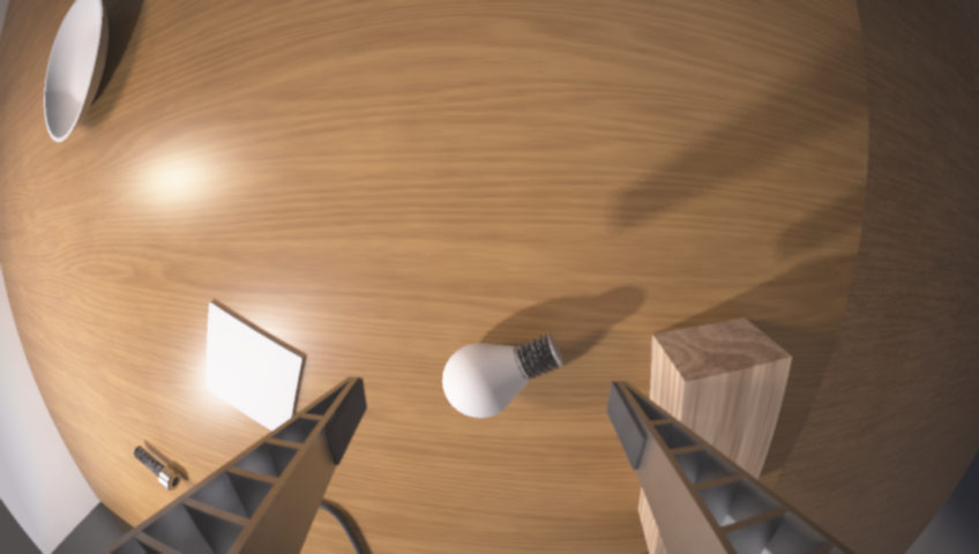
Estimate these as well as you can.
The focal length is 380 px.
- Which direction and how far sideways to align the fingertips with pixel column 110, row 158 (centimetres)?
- For pixel column 110, row 158: 28.2 cm to the left.
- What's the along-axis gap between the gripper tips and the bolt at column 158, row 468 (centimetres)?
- The bolt at column 158, row 468: 7.6 cm.
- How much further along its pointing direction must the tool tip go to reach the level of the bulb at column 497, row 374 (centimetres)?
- 2.7 cm from the fingertips.
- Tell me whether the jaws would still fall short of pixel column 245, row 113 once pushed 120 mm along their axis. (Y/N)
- N
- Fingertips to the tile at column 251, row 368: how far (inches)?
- 6.5 in away.
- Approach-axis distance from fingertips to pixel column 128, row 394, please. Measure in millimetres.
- Pixel column 128, row 394 is 89 mm ahead.
